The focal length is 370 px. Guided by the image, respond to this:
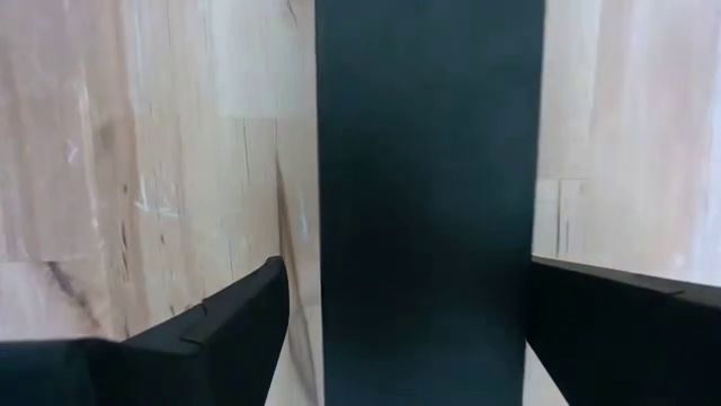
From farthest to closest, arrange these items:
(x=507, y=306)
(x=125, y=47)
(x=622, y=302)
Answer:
(x=125, y=47) > (x=507, y=306) > (x=622, y=302)

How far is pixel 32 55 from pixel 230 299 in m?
0.120

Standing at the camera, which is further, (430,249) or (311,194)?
(311,194)

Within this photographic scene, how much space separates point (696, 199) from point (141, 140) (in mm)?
208

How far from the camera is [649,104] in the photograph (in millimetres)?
133

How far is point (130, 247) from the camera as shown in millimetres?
133

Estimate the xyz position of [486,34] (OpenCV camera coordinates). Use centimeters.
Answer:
(2.7, -3.7, 7.9)

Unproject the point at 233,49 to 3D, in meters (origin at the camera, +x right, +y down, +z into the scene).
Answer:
(-0.044, -0.054, 0.125)

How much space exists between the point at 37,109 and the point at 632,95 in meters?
0.212

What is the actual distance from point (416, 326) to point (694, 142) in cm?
13.3

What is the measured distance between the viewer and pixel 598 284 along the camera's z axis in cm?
7.1

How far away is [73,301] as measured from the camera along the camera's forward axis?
135 mm

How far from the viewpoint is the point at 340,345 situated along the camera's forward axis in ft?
0.284

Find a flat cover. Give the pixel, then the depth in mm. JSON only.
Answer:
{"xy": [429, 193], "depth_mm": 83}

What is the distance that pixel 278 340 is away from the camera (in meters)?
0.093

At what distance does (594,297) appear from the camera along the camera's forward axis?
73mm

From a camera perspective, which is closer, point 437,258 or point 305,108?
point 437,258

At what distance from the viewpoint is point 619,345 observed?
6.8 centimetres
